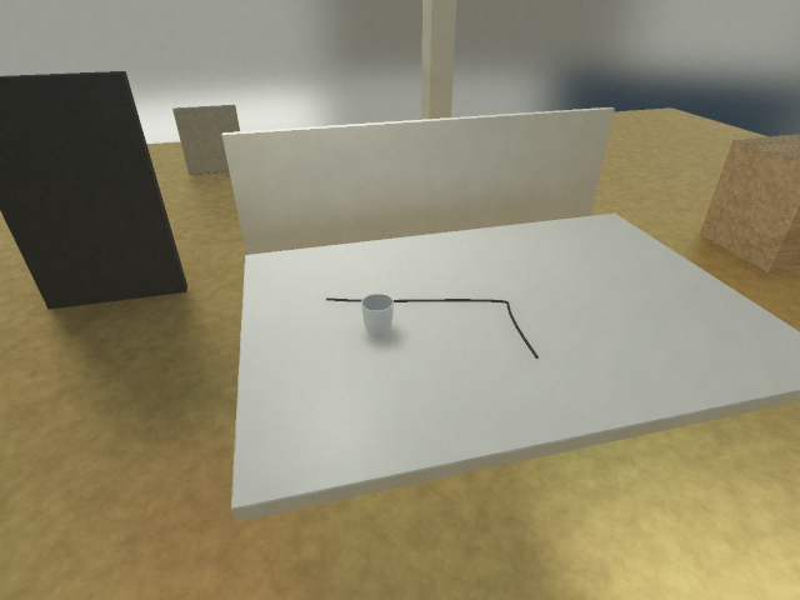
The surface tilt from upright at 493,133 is 0 degrees.
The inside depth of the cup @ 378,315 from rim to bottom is 5.5 centimeters.
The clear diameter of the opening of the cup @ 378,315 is 5.8 centimeters.
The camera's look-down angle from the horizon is 33 degrees.
